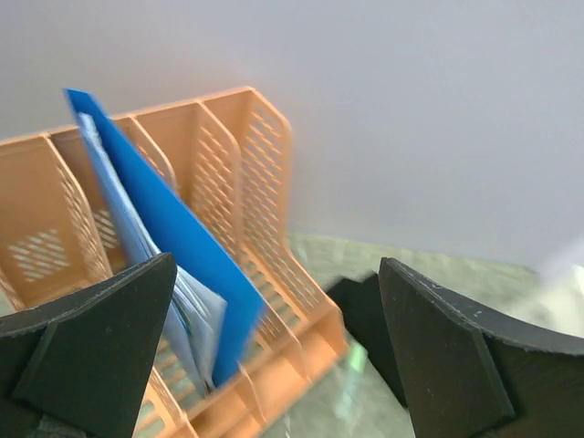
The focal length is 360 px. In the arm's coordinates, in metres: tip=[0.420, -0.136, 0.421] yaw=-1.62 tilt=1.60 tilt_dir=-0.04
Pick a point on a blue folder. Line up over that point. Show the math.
Blue folder: pixel (175, 228)
Going straight down, the gripper lands at: (193, 423)
Offset right in the image ≈ -0.057 m
Offset up in the image ≈ 0.123 m
Image right, in the arm's axes = (cos(yaw), sin(yaw)) = (cos(-1.62), sin(-1.62)) = (-0.049, -0.999)
Image up, in the arm's axes = (-sin(yaw), cos(yaw)) = (0.999, -0.049)
Move = offset right × image right + offset up × image up = -0.057 × (-0.049, -0.999) + 0.123 × (0.999, -0.049) = (0.126, 0.051) m
Goal = tip + move = (0.420, -0.136) + (0.126, 0.051) = (0.546, -0.085) m
Length of the move = √(0.126² + 0.051²) = 0.136 m
Lined up to begin with (within 0.02 m)? 0.136 ≥ 0.02, so no
